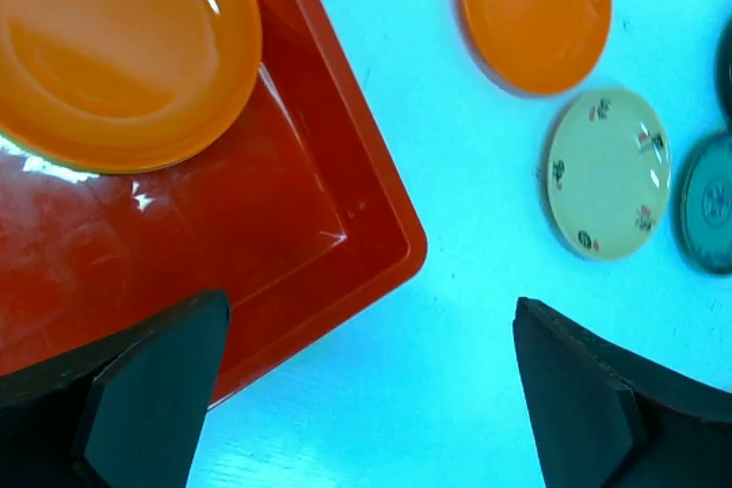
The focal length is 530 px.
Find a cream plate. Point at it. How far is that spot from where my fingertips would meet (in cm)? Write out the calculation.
Where the fingertips would meet: at (367, 306), depth: about 14.9 cm
Cream plate: at (610, 159), depth: about 47.5 cm
Forward = object depth - fingertip depth = 47.5 - 14.9 = 32.6 cm
Right of the fingertips: about 20.4 cm
Down from the fingertips: about -9.5 cm
Straight-line distance = sqrt(forward^2 + right^2 + down^2) = sqrt(32.6^2 + 20.4^2 + (-9.5)^2) = 39.6 cm
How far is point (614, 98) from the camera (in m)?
0.46
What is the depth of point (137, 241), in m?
0.30
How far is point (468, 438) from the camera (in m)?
0.43
